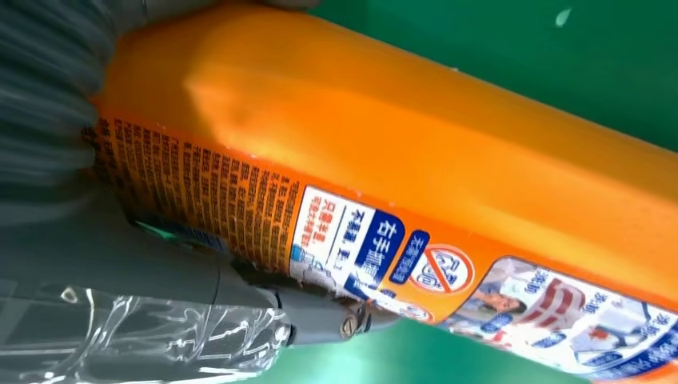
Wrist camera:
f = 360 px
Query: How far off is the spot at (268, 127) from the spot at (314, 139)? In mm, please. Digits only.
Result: 11
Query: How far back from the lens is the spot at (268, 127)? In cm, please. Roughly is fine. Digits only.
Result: 8
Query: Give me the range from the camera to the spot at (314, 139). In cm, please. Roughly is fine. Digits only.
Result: 8
